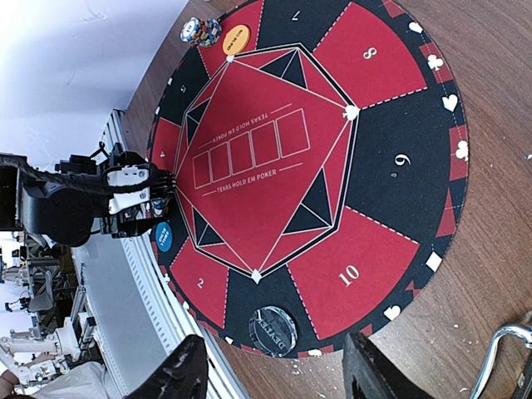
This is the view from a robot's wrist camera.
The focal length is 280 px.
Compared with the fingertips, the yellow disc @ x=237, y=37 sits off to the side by 4.7 cm left.
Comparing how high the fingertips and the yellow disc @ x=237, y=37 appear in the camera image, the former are lower.
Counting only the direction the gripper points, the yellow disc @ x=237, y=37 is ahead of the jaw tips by 34.3 cm.
